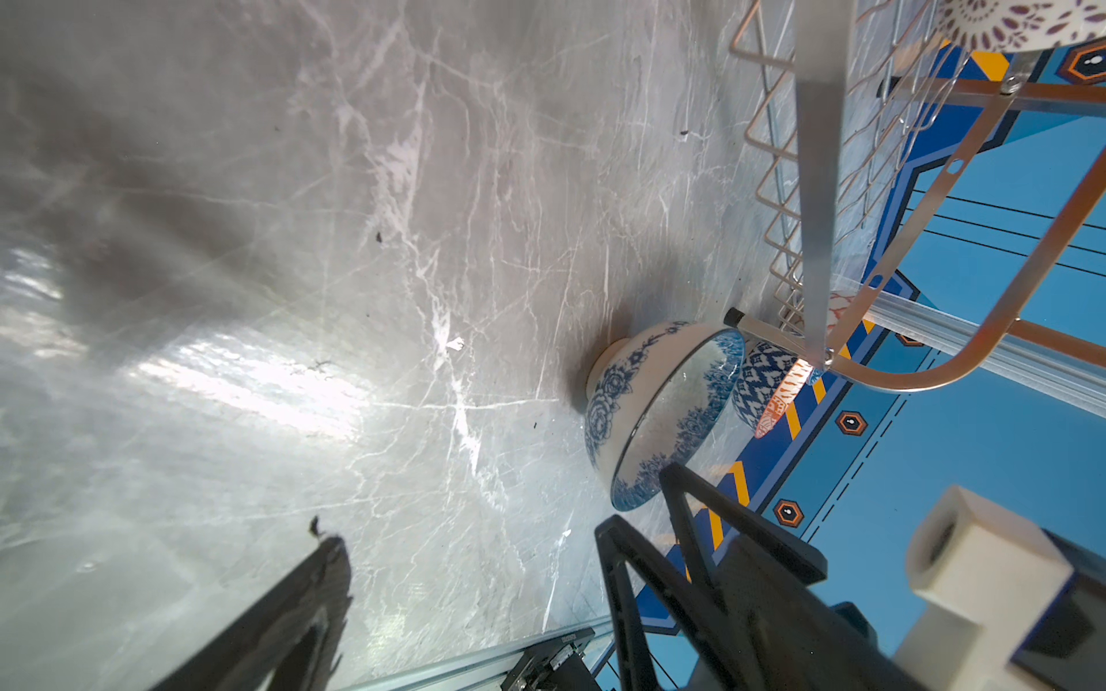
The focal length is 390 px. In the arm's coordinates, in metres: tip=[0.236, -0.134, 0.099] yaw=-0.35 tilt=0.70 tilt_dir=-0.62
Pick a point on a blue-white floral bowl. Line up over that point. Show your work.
Blue-white floral bowl: pixel (662, 380)
Spot straight below the gripper: (387, 366)
Gap right in the image ≈ 0.111 m
Gap up in the image ≈ -0.032 m
Image right, in the arm's axes = (cos(yaw), sin(yaw)) = (cos(-0.35), sin(-0.35)) = (0.939, -0.343)
Image up, in the arm's axes = (-sin(yaw), cos(yaw)) = (0.343, 0.939)
Move = gap right · image right + gap up · image up = 0.111 · (0.939, -0.343) + (-0.032) · (0.343, 0.939) = (0.093, -0.068) m
Goal = tip + move = (0.236, -0.134) + (0.093, -0.068) = (0.329, -0.202) m
Distance to move = √(0.093² + (-0.068)²) = 0.115 m
Already lined up (within 0.02 m)? 0.115 ≥ 0.02, so no
